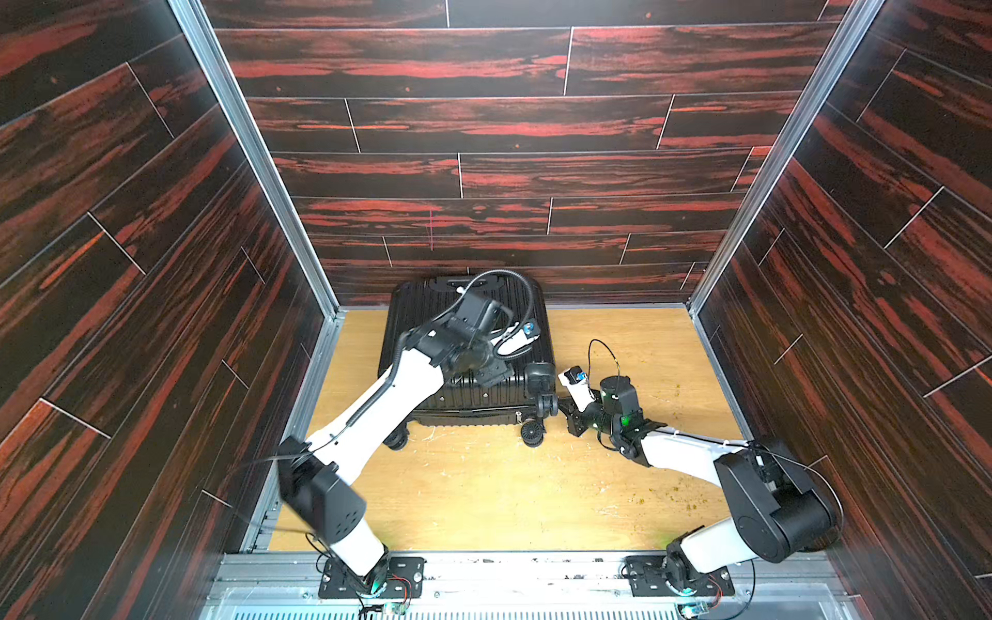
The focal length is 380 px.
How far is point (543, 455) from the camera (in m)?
0.917
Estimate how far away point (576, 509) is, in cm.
84.1
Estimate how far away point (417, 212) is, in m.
0.972
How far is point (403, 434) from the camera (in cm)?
91.2
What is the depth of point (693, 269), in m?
1.153
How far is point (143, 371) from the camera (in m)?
0.612
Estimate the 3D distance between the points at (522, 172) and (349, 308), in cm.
69.3
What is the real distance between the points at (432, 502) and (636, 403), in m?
0.494
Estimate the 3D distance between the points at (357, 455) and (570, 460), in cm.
59.3
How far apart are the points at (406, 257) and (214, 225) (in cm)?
45.3
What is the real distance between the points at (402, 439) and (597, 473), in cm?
46.5
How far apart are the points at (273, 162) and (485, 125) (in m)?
0.514
